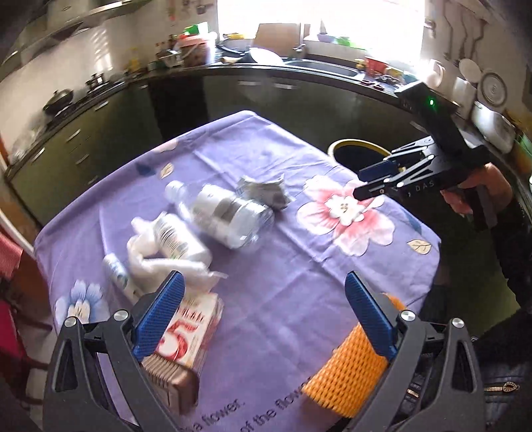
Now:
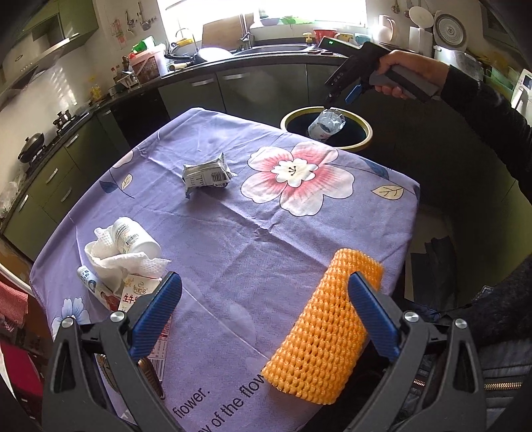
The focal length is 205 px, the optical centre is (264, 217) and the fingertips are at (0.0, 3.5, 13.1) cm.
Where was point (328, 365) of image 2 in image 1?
[360, 386]
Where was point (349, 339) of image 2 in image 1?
[379, 367]
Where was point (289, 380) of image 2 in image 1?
[329, 396]
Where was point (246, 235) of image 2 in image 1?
[300, 264]
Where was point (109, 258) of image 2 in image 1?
[156, 261]
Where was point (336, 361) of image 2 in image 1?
[367, 383]
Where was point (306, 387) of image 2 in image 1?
[341, 403]
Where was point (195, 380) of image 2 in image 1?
[232, 392]
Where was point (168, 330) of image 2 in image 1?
[210, 342]
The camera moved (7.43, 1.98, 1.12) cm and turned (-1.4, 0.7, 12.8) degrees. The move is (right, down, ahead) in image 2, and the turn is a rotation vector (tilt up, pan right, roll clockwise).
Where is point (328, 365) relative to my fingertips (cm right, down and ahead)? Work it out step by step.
Match in image 1: (360, 386)
Lens distortion: too large to triangulate
Depth: about 12.2 cm
Right of the camera: about 4.9 cm
Down from the camera: about 11.4 cm
Offset = (right, down, depth) - fingertips = (4.9, 11.4, 12.2) - (0.0, 3.5, 13.1) = (4.9, 7.9, -0.9) cm
Would the fingertips close on that exact spot? no
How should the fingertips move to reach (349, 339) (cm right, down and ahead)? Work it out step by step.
Match in image 1: (379, 367)
Lens distortion: too large to triangulate
Depth: about 13.2 cm
Right of the camera: about 6.8 cm
Down from the camera: about 9.7 cm
Offset = (right, down, depth) - fingertips = (6.8, 9.7, 13.2) - (0.0, 3.5, 13.1) = (6.8, 6.2, 0.1) cm
Would the fingertips close on that exact spot? no
